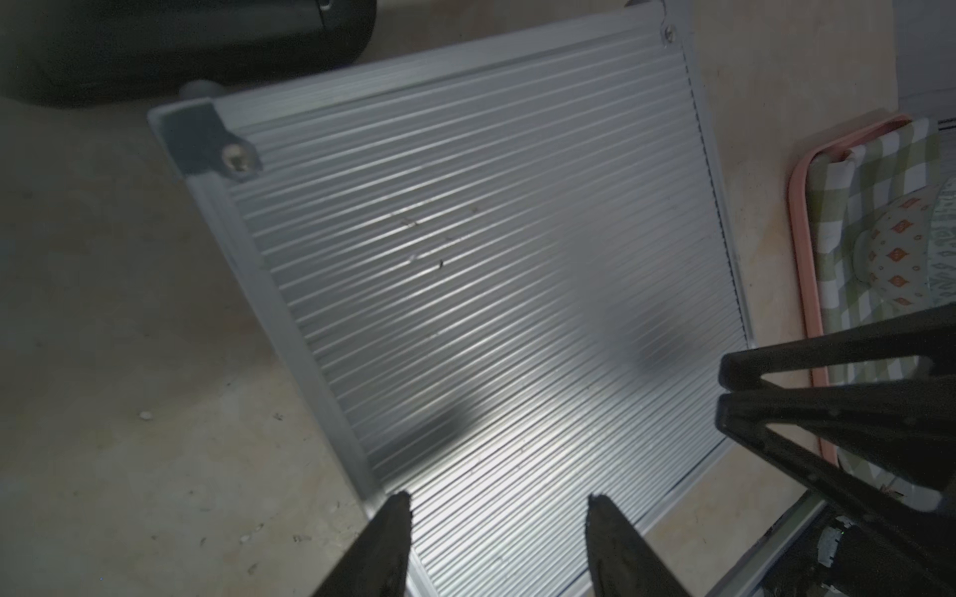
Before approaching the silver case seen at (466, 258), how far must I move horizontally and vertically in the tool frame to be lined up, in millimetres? You'd move 7 millimetres to the left and 52 millimetres up.
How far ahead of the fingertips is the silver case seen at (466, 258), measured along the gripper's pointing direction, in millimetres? That'd be 44 millimetres.
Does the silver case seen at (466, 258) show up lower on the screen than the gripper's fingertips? No.
